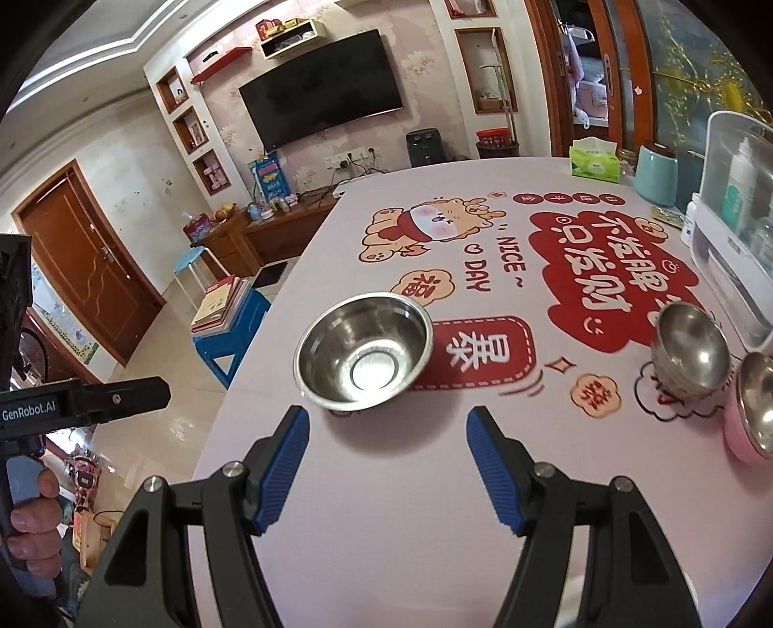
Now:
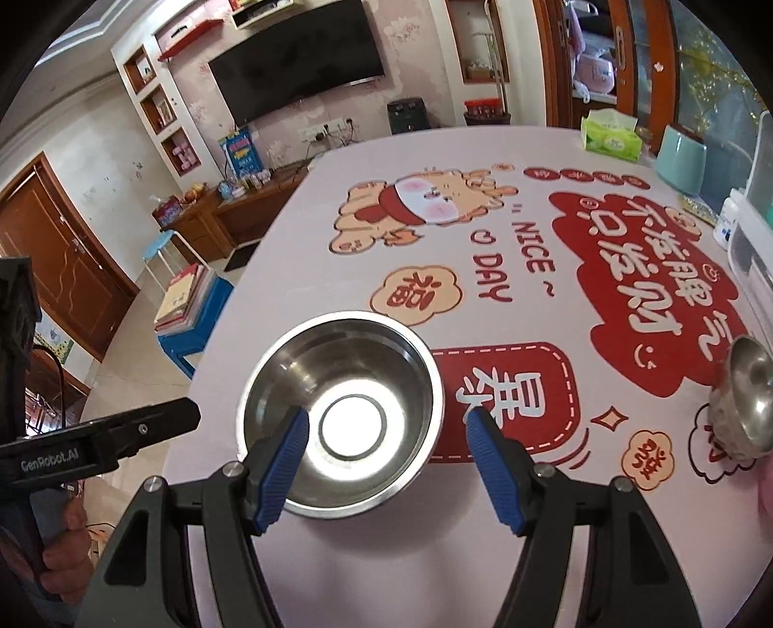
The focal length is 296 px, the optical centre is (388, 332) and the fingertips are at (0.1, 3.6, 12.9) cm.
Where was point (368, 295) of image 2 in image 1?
[388, 289]
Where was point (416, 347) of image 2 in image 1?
[420, 313]
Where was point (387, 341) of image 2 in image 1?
[399, 310]
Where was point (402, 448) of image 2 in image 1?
[405, 377]
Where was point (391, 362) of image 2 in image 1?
[402, 326]
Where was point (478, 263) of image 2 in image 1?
[468, 266]
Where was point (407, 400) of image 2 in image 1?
[412, 351]
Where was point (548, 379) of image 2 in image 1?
[512, 339]
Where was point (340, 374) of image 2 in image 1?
[366, 337]
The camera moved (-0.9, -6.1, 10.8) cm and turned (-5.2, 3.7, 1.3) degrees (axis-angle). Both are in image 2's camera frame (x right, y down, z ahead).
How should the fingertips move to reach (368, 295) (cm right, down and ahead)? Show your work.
Same point in image 1: (388, 289)
Lens distortion: small
With the camera's turn undone = (388, 289) rotated by (5.2, -3.7, -1.3) degrees = (367, 261)
Disparity in y = 261 - 295 = -34 px
Pixels from centre = 261 - 332 = -71 px
Depth = (focal length · move down - pixels from centre · move ahead) / disparity = (296 · (-6.1) - (-71) · 10.8) / (-34) = (-1805.6 - (-766.8)) / (-34) = -1038.8 / (-34) = 30.6 cm
Right of the camera = (x - centre x) · depth / focal length = (368 - 388) · 30.6 / 296 = -2.1 cm
Down from the camera = (y - centre y) · depth / focal length = (295 - 332) · 30.6 / 296 = -3.8 cm
Offset = (right, down, depth) - fingertips = (-2.1, -3.8, 30.6) - (0.1, 3.6, 12.9) = (-2.2, -7.4, 17.7) cm
Between the fingers? no
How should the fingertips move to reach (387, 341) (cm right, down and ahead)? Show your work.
Same point in image 1: (399, 310)
Lens distortion: small
With the camera's turn undone = (399, 310) rotated by (5.2, -3.7, -1.3) degrees = (379, 283)
Disparity in y = 283 - 341 = -58 px
Pixels from centre = 283 - 332 = -49 px
Depth = (focal length · move down - pixels from centre · move ahead) / disparity = (296 · (-6.1) - (-49) · 10.8) / (-58) = (-1805.6 - (-529.2)) / (-58) = -1276.4 / (-58) = 22.0 cm
Right of the camera = (x - centre x) · depth / focal length = (387 - 388) · 22.0 / 296 = -0.1 cm
Down from the camera = (y - centre y) · depth / focal length = (341 - 332) · 22.0 / 296 = 0.7 cm
Offset = (right, down, depth) - fingertips = (-0.1, 0.7, 22.0) - (0.1, 3.6, 12.9) = (-0.2, -2.9, 9.1) cm
Between the fingers? no
